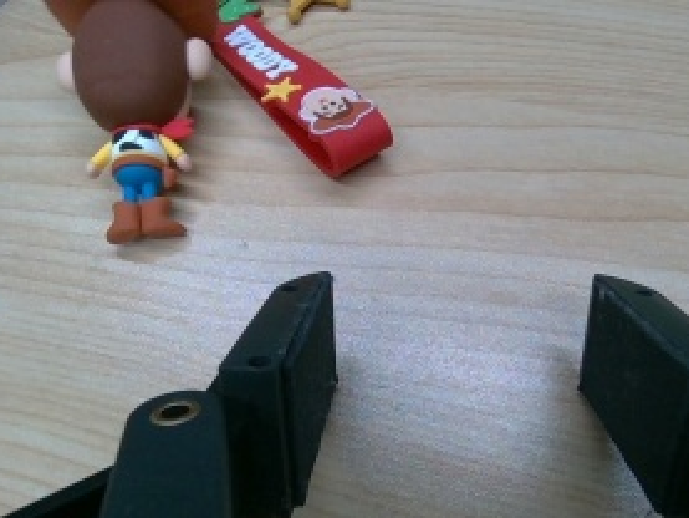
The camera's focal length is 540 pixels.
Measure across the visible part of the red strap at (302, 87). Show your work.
Physical size ≈ 1.9 cm
Opposite edges: (271, 119), (322, 68)
Size in the image = √((322 − 271)² + (119 − 68)²) = 72 px
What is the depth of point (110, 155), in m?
0.12
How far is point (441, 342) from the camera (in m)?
0.11
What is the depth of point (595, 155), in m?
0.14
